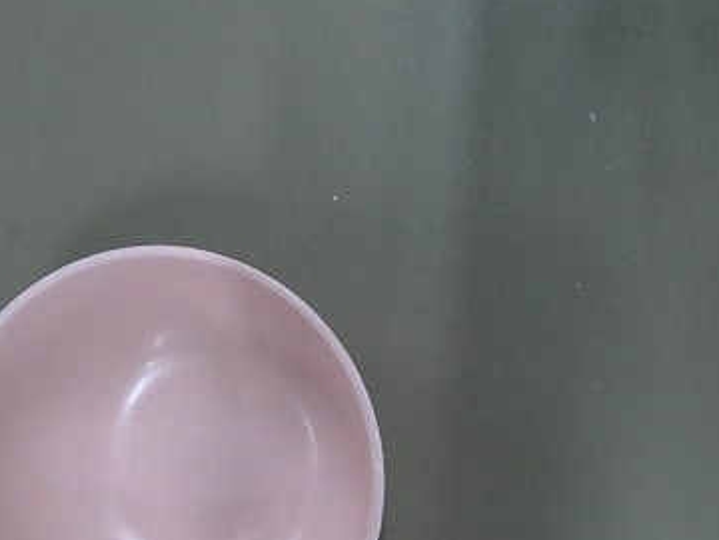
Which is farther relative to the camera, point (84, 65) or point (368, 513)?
point (84, 65)

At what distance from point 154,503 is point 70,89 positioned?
150 mm

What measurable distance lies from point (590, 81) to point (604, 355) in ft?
0.300

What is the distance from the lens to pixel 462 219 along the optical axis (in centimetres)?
31.2

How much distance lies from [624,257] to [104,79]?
0.193 m

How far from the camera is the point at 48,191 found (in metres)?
0.341

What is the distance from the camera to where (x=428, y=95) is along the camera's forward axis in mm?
319

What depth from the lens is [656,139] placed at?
0.303 meters

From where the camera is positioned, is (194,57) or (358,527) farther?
(194,57)

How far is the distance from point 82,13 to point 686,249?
0.228m

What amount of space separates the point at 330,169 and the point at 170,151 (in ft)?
0.190

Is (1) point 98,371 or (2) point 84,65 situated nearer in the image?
(1) point 98,371

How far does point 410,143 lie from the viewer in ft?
1.044

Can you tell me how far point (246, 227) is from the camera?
1.070 ft

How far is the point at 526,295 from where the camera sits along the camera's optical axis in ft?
1.003

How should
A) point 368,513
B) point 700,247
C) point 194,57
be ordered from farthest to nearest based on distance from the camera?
1. point 194,57
2. point 700,247
3. point 368,513

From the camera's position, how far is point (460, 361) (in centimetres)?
30.8

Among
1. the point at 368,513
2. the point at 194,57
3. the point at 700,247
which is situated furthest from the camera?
the point at 194,57

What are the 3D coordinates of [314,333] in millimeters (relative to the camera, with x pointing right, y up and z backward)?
(-13, -18, -265)

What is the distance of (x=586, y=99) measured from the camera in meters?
0.309

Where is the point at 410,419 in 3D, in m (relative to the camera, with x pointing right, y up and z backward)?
(0.017, -0.050, -0.309)

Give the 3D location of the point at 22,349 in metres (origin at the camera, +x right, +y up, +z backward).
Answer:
(-0.102, -0.024, -0.287)

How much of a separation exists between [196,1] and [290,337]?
0.132 metres
